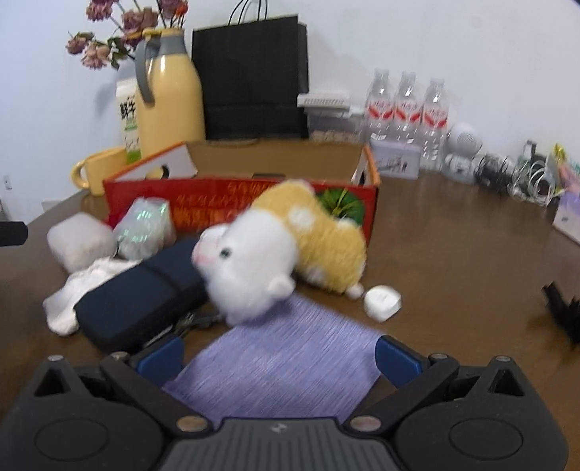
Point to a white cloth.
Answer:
(73, 295)

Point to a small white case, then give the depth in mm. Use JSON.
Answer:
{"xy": [382, 303], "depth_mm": 213}

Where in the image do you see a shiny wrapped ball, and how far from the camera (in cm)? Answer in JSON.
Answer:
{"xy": [145, 227], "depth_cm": 24.9}

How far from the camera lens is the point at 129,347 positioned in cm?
16.4

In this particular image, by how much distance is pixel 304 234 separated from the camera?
0.674ft

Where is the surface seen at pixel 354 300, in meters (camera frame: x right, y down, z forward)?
(0.052, 0.051, 0.230)

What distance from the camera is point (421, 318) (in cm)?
21.0

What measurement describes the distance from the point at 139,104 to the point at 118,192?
0.869ft

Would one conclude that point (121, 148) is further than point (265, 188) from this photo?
Yes

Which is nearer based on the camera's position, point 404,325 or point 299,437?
point 299,437

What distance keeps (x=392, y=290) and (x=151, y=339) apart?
0.197m

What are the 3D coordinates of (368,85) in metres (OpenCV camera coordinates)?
(0.181, -0.352, 0.604)

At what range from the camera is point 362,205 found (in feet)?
0.895

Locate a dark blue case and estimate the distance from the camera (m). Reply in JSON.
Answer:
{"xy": [141, 299], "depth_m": 0.189}

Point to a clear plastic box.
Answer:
(336, 125)

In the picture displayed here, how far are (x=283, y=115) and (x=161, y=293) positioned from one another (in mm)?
479

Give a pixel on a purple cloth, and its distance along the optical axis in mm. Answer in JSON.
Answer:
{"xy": [280, 374], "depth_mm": 164}

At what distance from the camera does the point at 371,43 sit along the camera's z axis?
55.3 cm

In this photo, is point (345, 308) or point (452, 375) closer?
point (452, 375)

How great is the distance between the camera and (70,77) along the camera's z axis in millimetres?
718

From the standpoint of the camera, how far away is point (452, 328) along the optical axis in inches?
7.85

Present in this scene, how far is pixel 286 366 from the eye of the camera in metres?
0.170

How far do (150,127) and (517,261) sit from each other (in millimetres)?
625
